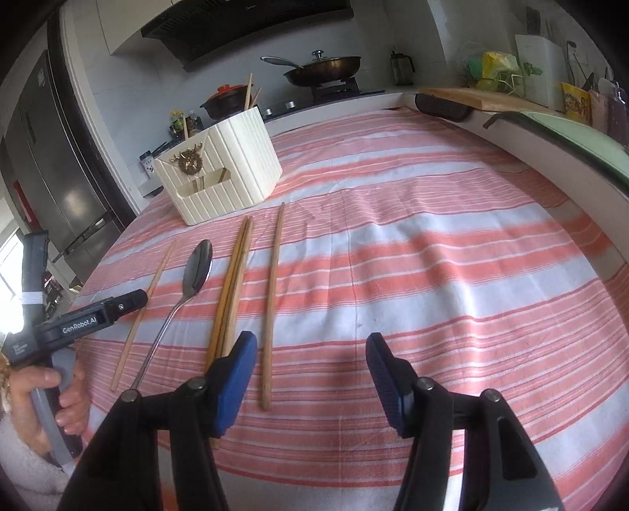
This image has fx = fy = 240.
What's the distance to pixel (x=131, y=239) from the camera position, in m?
0.421
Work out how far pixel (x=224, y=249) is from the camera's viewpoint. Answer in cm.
25.2
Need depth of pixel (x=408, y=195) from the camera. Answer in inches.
8.6
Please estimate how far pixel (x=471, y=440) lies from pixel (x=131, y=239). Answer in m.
0.594
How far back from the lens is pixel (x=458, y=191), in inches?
7.9
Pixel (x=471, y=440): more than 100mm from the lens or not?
No.
